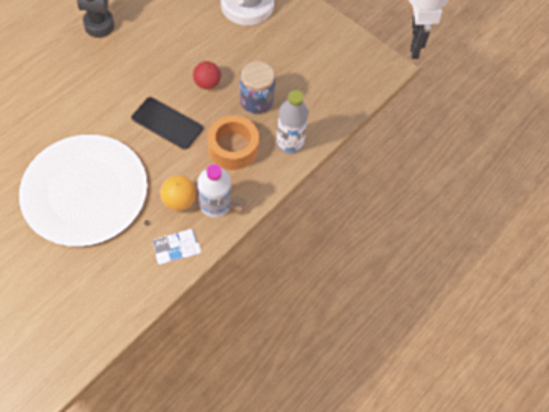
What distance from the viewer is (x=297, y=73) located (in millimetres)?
1661

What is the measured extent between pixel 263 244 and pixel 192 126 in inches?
33.70

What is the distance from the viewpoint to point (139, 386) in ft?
7.02

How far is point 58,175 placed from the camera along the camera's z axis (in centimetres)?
150.7

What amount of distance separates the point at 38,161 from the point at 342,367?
113.7 centimetres

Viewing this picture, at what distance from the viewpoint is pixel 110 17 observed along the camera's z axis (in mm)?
1665

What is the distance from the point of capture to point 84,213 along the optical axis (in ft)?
4.83

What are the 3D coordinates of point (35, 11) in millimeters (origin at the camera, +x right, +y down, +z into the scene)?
(-573, -467, 1706)

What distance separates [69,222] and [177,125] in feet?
1.02

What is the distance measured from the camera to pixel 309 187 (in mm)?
2464

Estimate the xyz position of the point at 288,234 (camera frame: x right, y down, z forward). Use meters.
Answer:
(0.045, 0.094, 2.381)

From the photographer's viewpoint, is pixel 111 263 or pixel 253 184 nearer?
pixel 111 263

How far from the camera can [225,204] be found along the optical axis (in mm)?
1455

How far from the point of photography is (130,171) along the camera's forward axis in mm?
1513

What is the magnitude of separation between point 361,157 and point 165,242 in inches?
47.94

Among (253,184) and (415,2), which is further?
(253,184)
